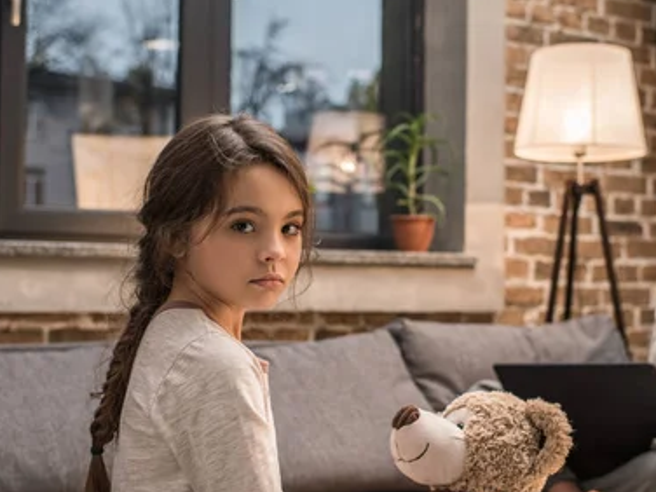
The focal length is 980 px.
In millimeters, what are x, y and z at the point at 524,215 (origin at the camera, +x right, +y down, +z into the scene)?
(700, -109, 3462)

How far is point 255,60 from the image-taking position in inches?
130

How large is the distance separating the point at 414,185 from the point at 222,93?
0.70 metres

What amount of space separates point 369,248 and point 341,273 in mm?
334

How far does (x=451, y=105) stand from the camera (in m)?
3.38

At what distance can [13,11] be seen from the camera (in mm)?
2844

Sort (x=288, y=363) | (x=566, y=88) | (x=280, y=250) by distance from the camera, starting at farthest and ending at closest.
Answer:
1. (x=566, y=88)
2. (x=288, y=363)
3. (x=280, y=250)

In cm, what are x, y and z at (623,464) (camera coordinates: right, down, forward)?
(64, 47, 207)

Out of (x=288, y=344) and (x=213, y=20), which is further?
(x=213, y=20)

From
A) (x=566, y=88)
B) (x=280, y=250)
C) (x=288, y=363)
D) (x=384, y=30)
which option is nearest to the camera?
(x=280, y=250)

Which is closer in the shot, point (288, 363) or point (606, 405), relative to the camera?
point (606, 405)

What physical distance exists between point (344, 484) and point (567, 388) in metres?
0.57

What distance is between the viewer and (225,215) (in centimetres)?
114

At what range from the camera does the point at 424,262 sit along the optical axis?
3.16m

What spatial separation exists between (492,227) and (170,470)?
7.84 ft

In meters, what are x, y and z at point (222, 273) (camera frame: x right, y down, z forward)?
(-0.12, 0.03, 1.15)

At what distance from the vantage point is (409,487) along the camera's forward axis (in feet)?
7.61

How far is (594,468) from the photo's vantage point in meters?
2.10

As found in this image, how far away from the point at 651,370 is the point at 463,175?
4.85 ft

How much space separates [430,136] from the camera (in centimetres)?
338

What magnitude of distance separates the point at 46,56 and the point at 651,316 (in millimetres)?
2371

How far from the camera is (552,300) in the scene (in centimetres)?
319

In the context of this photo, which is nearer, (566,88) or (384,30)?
(566,88)
